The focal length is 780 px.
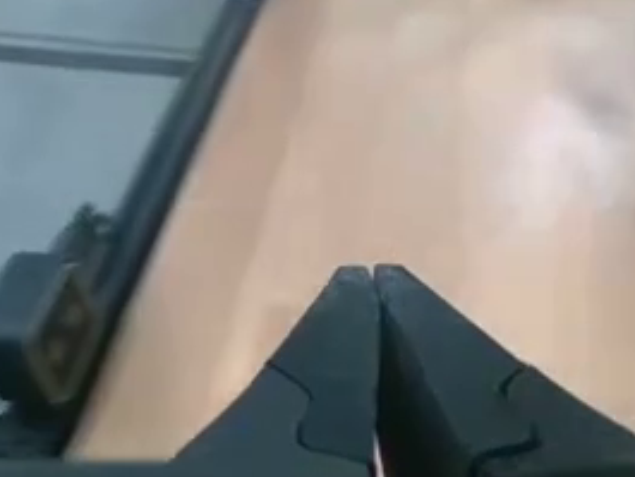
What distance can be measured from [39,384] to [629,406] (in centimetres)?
22.7

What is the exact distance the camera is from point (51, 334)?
28.7 cm

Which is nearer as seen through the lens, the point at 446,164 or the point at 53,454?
the point at 53,454

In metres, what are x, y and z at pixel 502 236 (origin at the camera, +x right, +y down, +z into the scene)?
(0.088, -0.002, 0.380)

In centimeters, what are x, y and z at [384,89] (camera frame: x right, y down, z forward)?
(3.9, -8.9, 46.1)

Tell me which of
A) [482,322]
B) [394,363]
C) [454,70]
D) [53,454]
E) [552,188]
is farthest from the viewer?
[454,70]

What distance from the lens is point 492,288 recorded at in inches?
14.13

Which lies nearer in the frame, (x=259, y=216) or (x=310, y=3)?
(x=259, y=216)

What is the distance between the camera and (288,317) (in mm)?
350

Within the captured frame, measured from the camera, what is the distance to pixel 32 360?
27.8 cm

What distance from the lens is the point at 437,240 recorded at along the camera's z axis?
37.8 centimetres

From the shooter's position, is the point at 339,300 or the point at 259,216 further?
the point at 259,216

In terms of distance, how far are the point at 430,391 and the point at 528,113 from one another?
395 mm

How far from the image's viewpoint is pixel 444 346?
0.08 m

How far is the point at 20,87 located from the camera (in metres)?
1.73

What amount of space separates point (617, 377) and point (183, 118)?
26.1 centimetres

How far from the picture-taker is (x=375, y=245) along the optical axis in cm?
37.8

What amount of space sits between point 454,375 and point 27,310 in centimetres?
23.7

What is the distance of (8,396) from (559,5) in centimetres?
41.8

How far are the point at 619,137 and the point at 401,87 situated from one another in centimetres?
12.5

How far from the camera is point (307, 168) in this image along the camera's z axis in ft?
1.36

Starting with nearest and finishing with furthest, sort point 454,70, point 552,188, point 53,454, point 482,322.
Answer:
point 53,454, point 482,322, point 552,188, point 454,70

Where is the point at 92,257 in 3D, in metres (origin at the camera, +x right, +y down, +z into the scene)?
(-0.100, 0.008, 0.342)
